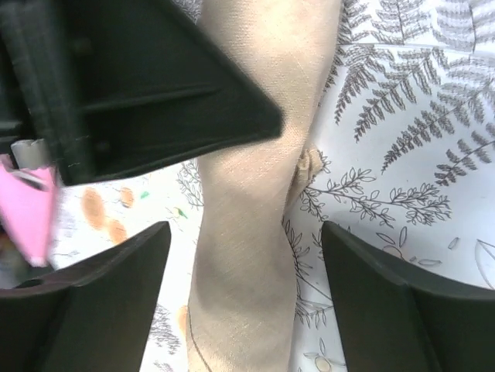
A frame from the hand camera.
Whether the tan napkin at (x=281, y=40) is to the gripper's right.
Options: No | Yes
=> Yes
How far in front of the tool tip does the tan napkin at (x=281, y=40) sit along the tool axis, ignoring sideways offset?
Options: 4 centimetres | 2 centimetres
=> 4 centimetres
